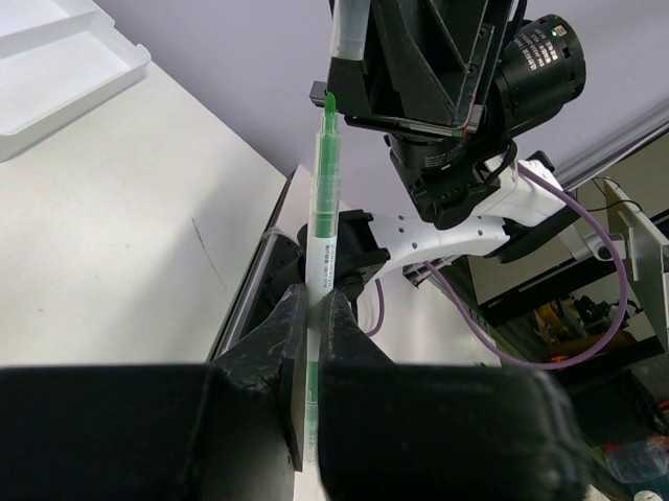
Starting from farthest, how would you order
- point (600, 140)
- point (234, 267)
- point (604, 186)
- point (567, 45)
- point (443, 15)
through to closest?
1. point (604, 186)
2. point (600, 140)
3. point (234, 267)
4. point (567, 45)
5. point (443, 15)

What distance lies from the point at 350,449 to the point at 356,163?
67.9cm

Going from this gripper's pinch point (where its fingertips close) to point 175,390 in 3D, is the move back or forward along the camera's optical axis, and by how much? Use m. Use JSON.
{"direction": "back", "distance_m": 0.116}

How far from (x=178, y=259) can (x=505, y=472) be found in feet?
1.429

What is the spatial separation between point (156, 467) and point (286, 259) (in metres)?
0.507

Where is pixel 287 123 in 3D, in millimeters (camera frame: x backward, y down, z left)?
(-654, -208, 74)

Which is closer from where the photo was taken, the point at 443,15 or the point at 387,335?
the point at 443,15

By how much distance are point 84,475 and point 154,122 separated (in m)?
0.557

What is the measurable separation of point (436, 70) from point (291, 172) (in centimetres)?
56.2

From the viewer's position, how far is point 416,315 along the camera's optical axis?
0.734m

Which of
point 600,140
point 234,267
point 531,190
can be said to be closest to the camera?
point 531,190

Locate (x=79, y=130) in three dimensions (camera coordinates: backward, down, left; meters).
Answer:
(-0.423, -0.129, 0.265)

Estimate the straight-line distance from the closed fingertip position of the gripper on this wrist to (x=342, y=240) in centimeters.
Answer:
26.0

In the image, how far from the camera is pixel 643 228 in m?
0.608

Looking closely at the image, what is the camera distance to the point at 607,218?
0.786 meters

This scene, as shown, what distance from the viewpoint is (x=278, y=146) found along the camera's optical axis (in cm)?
68.0

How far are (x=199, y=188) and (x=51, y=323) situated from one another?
24.3cm

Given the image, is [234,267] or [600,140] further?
[600,140]

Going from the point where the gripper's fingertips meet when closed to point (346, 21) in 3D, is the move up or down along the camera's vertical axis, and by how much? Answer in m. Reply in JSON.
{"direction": "up", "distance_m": 0.085}

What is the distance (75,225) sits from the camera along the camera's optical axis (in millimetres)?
365

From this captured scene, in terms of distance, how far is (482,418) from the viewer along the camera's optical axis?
31 mm

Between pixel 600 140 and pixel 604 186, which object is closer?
pixel 600 140

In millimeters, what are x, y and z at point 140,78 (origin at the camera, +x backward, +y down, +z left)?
(-537, -232, 256)

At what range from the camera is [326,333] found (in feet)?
0.328

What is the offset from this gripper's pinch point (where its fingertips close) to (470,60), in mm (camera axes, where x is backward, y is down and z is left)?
(-18, -97, -62)

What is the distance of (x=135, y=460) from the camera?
2.9 centimetres

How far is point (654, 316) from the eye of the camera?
57.1 centimetres
